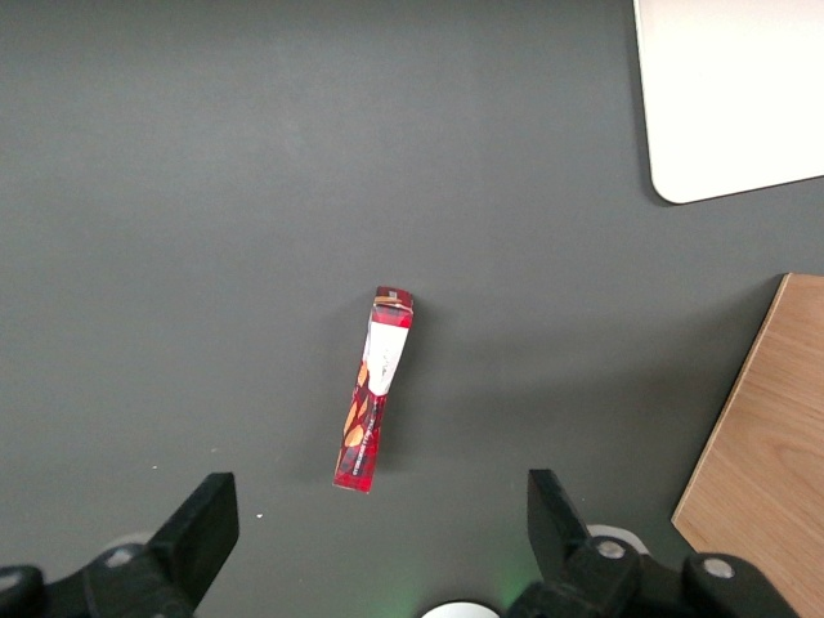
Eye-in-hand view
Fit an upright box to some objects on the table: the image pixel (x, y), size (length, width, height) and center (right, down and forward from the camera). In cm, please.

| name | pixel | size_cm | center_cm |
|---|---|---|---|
| red snack box | [392, 314] | [20.5, 4.2, 11.4] | [-4.1, 8.0, 55.8] |

